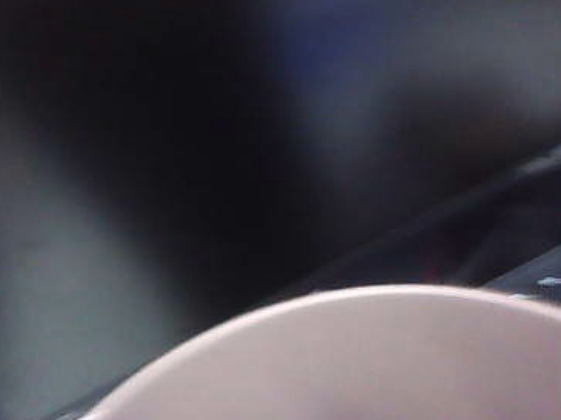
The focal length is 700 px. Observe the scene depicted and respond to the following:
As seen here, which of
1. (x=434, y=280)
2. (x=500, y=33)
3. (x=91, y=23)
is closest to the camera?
(x=91, y=23)

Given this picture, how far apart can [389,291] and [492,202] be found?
0.259 m

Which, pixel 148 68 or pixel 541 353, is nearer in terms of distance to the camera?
pixel 541 353

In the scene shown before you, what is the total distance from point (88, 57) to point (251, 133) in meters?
0.076

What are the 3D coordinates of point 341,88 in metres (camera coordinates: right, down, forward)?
(0.026, -0.051, 0.295)

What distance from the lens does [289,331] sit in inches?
7.74

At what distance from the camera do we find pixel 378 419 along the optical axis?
0.214m

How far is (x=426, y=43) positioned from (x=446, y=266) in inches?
7.98

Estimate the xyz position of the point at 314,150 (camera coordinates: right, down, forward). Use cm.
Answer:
(1.5, -2.7, 31.2)

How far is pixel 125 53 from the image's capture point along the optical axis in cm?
25.8

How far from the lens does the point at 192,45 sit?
26.4 cm

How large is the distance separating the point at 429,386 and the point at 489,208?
0.247 meters

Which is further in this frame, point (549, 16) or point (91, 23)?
point (549, 16)

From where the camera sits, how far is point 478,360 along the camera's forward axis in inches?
7.37

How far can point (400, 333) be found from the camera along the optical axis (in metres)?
0.191

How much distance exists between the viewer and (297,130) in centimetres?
30.2

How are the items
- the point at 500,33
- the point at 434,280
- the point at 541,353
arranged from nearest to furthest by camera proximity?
the point at 541,353 < the point at 500,33 < the point at 434,280

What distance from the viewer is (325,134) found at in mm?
308

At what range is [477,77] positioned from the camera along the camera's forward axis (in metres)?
0.314

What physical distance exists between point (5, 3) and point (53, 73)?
0.099 ft

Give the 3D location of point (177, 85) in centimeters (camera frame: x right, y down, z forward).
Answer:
(-4.1, -4.9, 27.3)

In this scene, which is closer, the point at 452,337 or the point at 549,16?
the point at 452,337

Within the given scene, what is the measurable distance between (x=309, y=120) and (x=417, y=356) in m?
0.135
